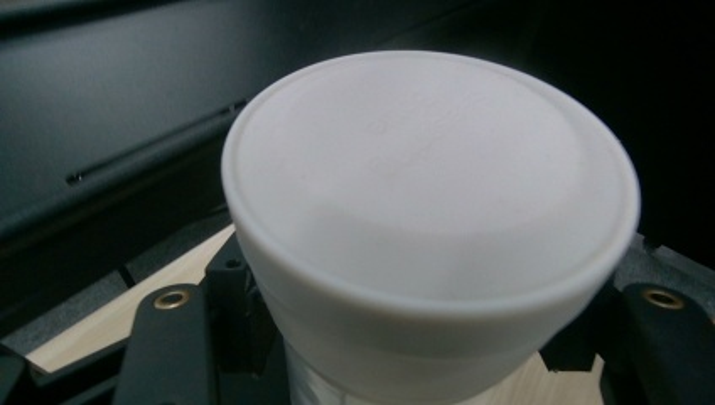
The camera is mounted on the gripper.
Q: When you look at this picture and think about how far things are from the camera, which would you say is nearer, the point at (188, 329) or the point at (61, 360)?
A) the point at (188, 329) B) the point at (61, 360)
A: A) the point at (188, 329)
Q: Which is closer to the camera if you compare the point at (204, 252) and the point at (102, 340)?
A) the point at (204, 252) B) the point at (102, 340)
A: B) the point at (102, 340)
Q: Length of the straight line joining the point at (68, 356) and the point at (61, 360)?
A: 0.5 cm
Q: What distance is the point at (68, 356) from the camera at?
A) 12.4 cm B) 20.5 cm C) 34.0 cm
A: C) 34.0 cm
